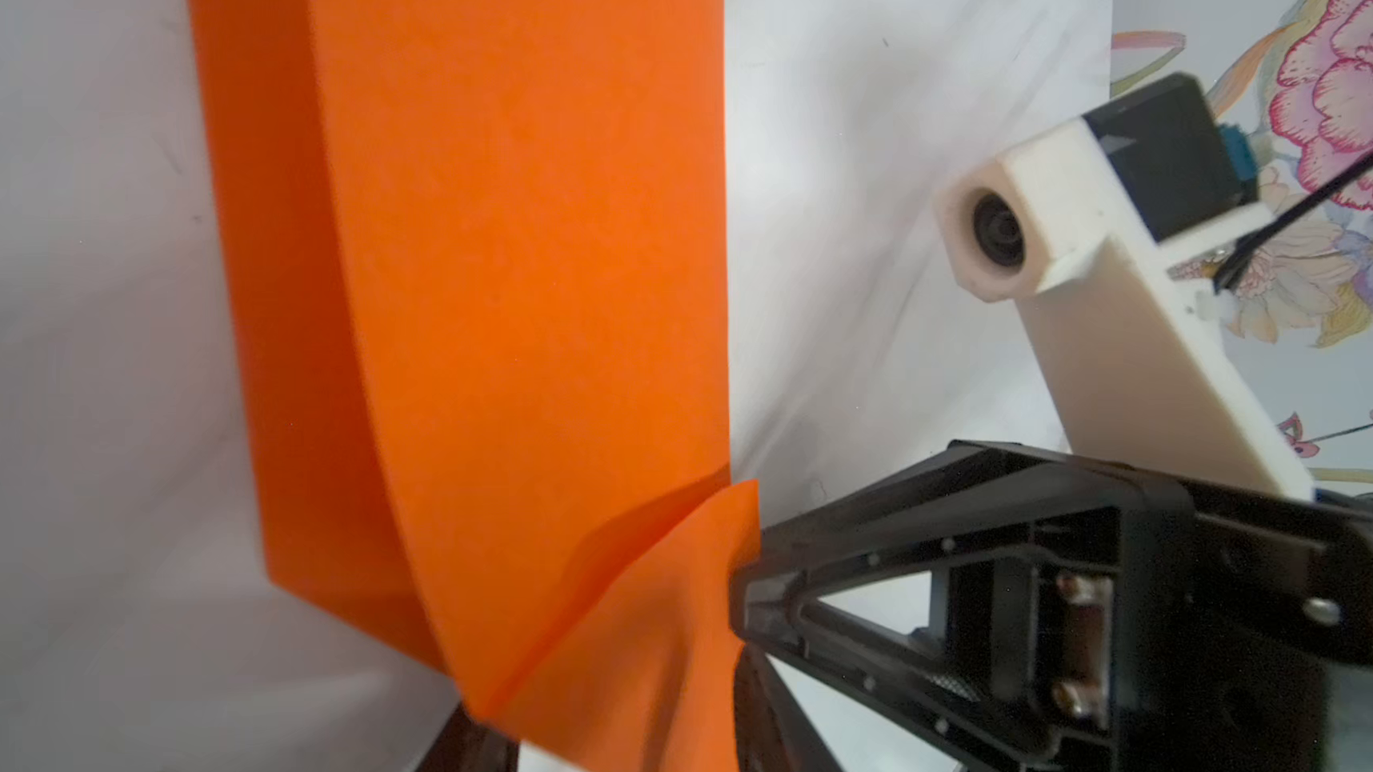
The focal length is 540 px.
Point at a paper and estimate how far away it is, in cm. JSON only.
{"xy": [518, 241], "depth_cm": 8.3}
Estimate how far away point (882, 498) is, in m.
0.137
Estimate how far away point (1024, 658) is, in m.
0.110
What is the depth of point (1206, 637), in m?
0.099
